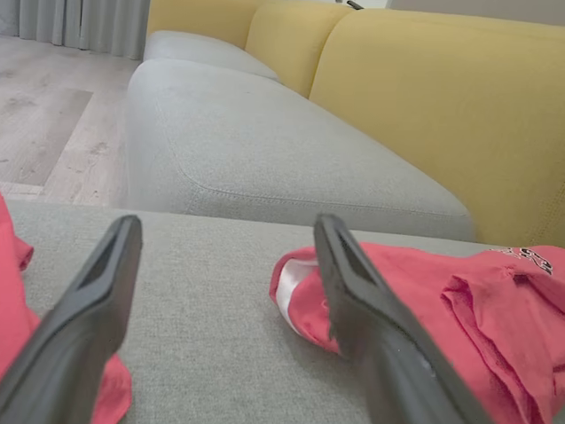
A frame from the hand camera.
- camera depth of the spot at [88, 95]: 205 centimetres
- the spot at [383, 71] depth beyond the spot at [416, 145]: 18 centimetres
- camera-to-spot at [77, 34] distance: 314 centimetres
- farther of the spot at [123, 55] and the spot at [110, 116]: the spot at [123, 55]
